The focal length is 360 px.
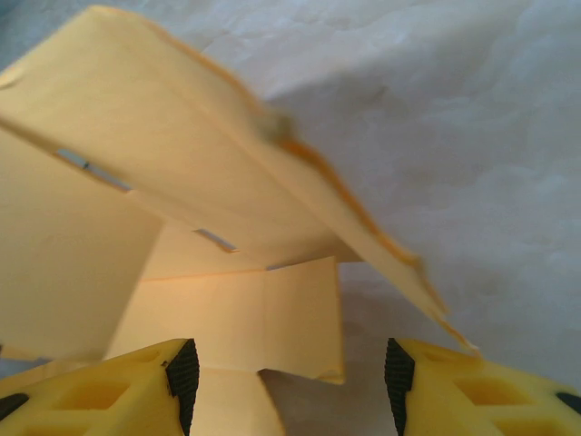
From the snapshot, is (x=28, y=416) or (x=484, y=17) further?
(x=484, y=17)

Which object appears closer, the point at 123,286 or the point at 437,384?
the point at 437,384

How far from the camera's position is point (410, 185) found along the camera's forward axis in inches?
5.62

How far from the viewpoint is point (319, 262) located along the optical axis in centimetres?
13.8

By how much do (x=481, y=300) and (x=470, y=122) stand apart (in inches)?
2.74

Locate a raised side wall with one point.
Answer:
[227, 155]

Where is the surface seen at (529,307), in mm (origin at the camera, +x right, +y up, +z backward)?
(75, -27, -111)

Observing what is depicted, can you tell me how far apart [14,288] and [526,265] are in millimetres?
156

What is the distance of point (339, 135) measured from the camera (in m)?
0.167

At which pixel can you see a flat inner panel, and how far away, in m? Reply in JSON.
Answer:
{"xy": [263, 318], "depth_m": 0.145}

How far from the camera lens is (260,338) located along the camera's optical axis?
0.470 feet

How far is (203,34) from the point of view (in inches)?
9.76

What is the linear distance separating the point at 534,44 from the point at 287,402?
0.170 metres

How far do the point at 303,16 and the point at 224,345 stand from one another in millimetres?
184

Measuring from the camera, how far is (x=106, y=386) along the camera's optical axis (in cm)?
7.1

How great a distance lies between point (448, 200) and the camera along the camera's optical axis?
134mm

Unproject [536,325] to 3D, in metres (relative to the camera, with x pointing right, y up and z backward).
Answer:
(0.076, -0.032, -0.109)

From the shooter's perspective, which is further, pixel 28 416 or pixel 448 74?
pixel 448 74

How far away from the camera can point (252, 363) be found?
14.2 centimetres
